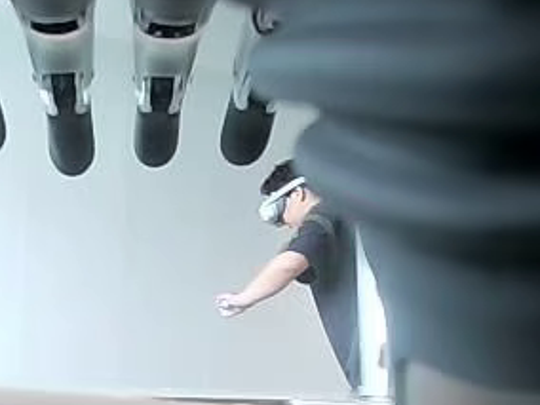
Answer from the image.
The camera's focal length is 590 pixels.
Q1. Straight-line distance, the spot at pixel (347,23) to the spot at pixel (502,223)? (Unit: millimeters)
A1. 25 millimeters

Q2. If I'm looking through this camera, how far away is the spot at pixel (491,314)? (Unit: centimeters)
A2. 7 centimeters

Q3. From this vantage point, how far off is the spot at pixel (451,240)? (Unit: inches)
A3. 3 inches

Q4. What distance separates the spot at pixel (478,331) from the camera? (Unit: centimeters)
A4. 7 centimeters

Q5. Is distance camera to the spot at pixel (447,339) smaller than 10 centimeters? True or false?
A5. true

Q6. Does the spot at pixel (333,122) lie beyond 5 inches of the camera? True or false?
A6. false

